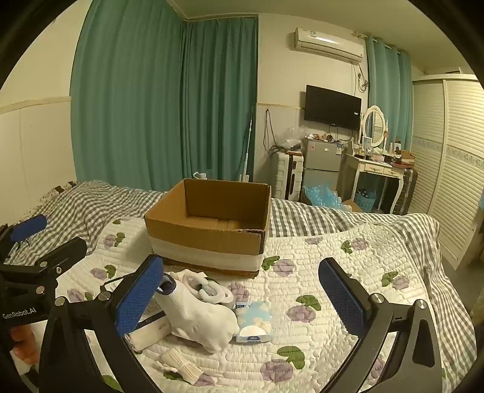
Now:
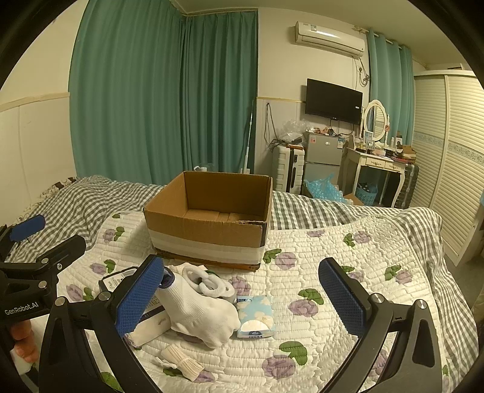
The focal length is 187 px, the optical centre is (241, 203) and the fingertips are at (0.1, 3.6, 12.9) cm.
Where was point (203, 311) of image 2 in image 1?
[203, 317]
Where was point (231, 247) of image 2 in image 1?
[230, 254]
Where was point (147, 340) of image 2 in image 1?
[147, 345]
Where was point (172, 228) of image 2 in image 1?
[173, 235]
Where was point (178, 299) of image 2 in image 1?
[178, 305]
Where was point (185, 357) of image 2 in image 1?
[186, 361]
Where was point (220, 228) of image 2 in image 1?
[219, 236]
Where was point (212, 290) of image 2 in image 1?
[211, 297]
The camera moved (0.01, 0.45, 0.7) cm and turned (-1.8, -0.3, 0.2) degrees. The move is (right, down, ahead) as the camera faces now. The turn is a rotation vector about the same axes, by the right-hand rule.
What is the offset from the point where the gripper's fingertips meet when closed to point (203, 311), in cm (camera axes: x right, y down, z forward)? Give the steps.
Same point in image 1: (203, 317)
Lens distortion: too large to triangulate
Estimated depth ~ 18.6 cm
Right of the camera ~ -4.4 cm
Down from the camera ~ 12.5 cm
Offset = (right, down, depth) - fingertips = (-4.4, 12.5, 18.6) - (0.1, 3.6, 12.9) = (-4.5, 8.9, 5.7) cm
Between the fingers? no
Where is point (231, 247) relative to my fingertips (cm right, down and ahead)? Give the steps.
Same point in image 1: (230, 254)
Lens distortion: small
Corrected for the turn = (230, 254) rotated by (1.8, 0.3, -0.2) degrees = (231, 248)
Shift in y = 248 - 247 = 1 px, too small to triangulate
Estimated depth ~ 29.4 cm
Right of the camera ~ -1.7 cm
Down from the camera ~ 7.0 cm
Offset = (right, down, depth) - fingertips = (-1.7, 7.0, 29.4) - (0.1, 3.6, 12.9) = (-1.8, 3.4, 16.5) cm
Between the fingers? no
